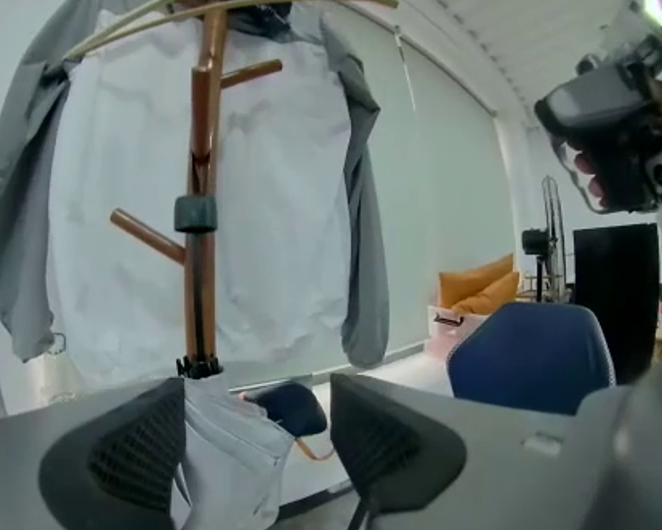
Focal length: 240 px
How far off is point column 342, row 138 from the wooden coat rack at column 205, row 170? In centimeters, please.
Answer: About 19.8 centimeters apart.
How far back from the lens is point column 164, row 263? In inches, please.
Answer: It's 9.6 inches away.
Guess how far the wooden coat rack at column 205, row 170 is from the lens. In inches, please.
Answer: It's roughly 8.3 inches from the lens.
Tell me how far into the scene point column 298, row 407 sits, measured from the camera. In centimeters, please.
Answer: The camera is 24.5 centimeters from point column 298, row 407.
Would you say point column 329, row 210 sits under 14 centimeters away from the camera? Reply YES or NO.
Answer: NO
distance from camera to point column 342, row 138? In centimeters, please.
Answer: About 32.2 centimeters.
